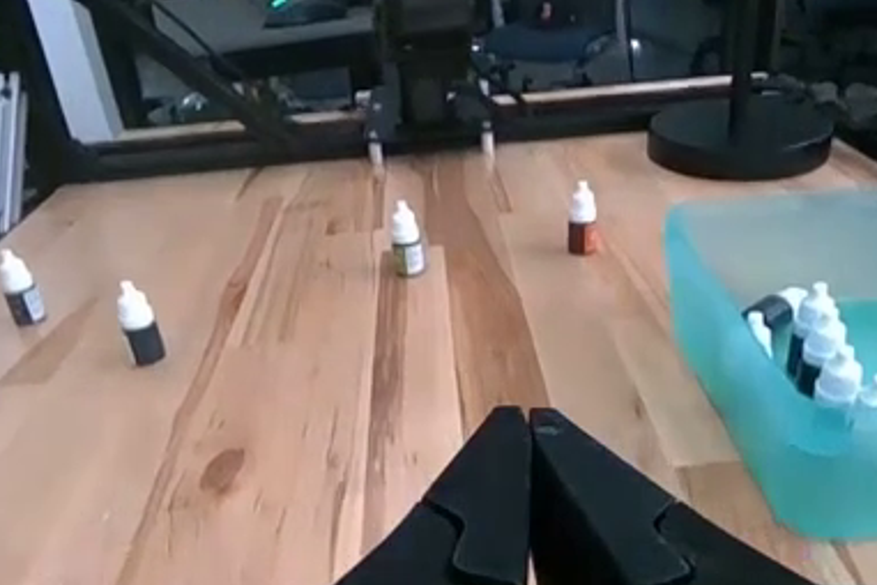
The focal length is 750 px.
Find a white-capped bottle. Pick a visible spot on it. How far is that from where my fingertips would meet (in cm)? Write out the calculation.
Where the fingertips would meet: pixel (532, 437), depth ≈ 10.9 cm
White-capped bottle: pixel (17, 282), depth ≈ 46.6 cm
Ahead = object depth - fingertip depth = 46.6 - 10.9 = 35.7 cm
Right of the fingertips ≈ -28.7 cm
Down from the fingertips ≈ -3.5 cm
Distance = √(ahead² + right² + down²) = √(35.7² + (-28.7)² + (-3.5)²) = 45.9 cm
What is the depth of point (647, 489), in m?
0.077
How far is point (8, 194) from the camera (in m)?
0.643
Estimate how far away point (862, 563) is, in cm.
26.5
